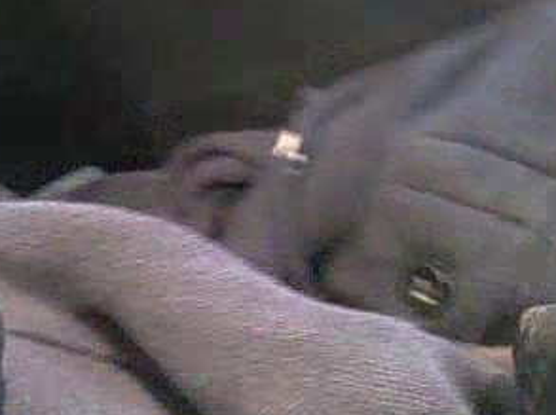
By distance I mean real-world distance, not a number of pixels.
The distance of point <481, 186> from point <443, 391> is about 0.05 m.
Between point <539, 379> and point <501, 296>, the more distant from the lens is point <501, 296>.
Of point <268, 171> and point <388, 283>, the lower depth value goes to point <388, 283>.
Checking point <183, 258> against point <481, 186>, the farther from the camera turns out to be point <481, 186>.
Measured from the camera, point <443, 391> is 0.10 m away.
